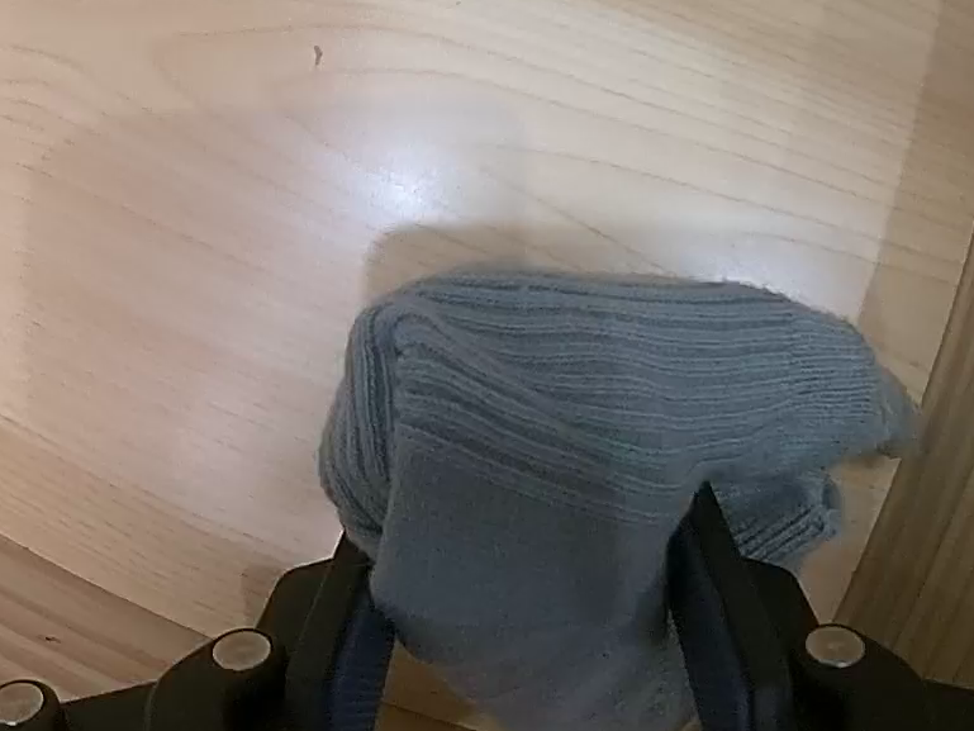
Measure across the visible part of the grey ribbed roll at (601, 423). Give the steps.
Real size ≈ 7.2 cm
Edge pixels: (419, 658), (712, 282)
Apparent size = √((712 - 419)² + (658 - 282)²) = 477 px
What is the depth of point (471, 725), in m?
0.154
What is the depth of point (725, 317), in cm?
11.7
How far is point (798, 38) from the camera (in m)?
0.143
